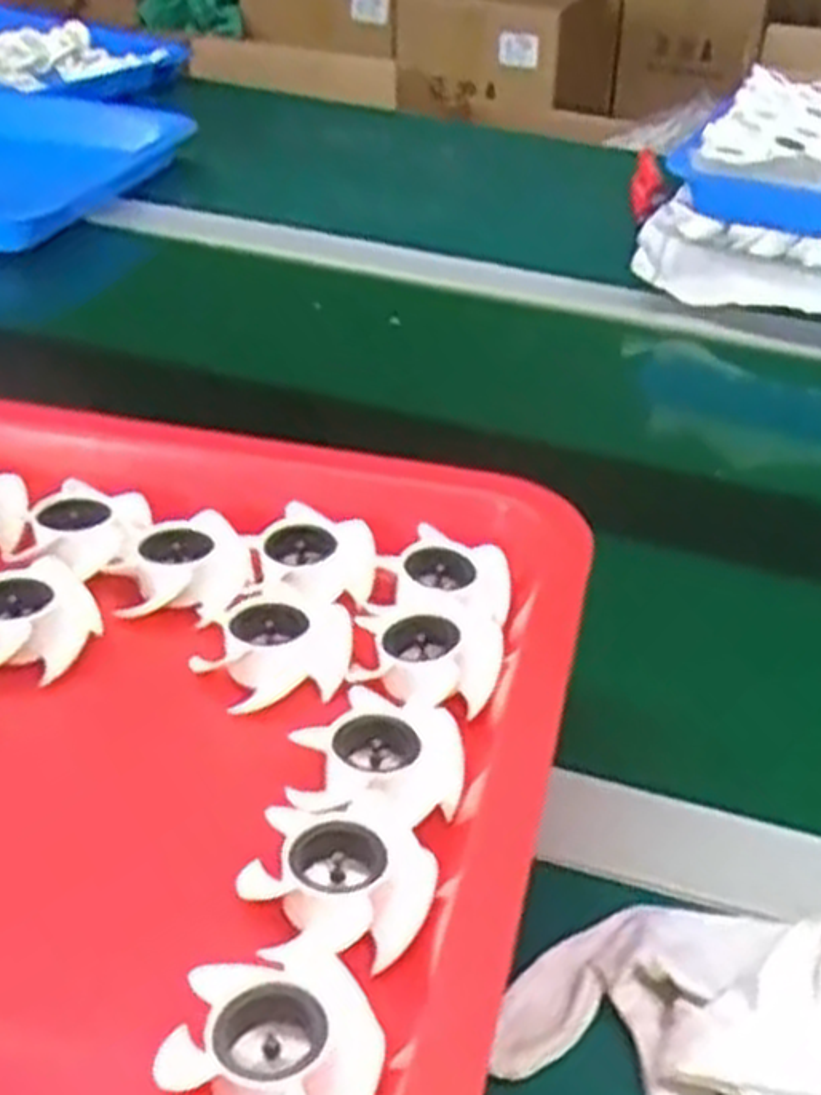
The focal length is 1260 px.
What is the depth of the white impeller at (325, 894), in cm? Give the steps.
Edge pixels: (264, 814), (429, 910)
Physical span ≈ 4.5 cm
Apparent span = sqrt((429 - 264)^2 + (910 - 814)^2) = 191 px
Distance = focal length * physical span / apparent span = 1260 * 4.5 / 191 = 29.7 cm
